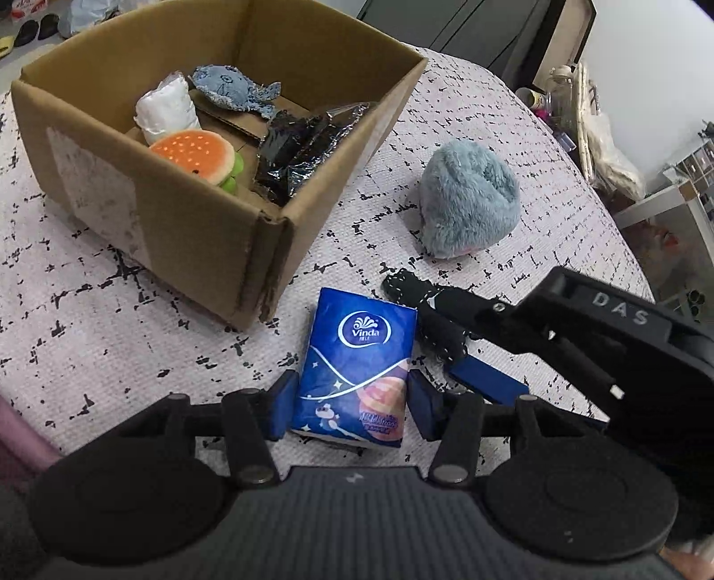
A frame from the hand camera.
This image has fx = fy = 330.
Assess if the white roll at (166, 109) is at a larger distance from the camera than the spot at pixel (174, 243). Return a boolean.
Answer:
True
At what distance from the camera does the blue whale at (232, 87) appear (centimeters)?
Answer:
That's 18.0 centimetres.
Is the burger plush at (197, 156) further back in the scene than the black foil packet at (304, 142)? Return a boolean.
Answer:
False
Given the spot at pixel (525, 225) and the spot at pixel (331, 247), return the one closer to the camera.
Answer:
Pretty sure it's the spot at pixel (331, 247).
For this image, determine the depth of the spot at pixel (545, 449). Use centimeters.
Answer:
Approximately 6.1 centimetres.
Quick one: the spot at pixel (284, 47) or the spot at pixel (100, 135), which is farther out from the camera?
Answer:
The spot at pixel (284, 47).
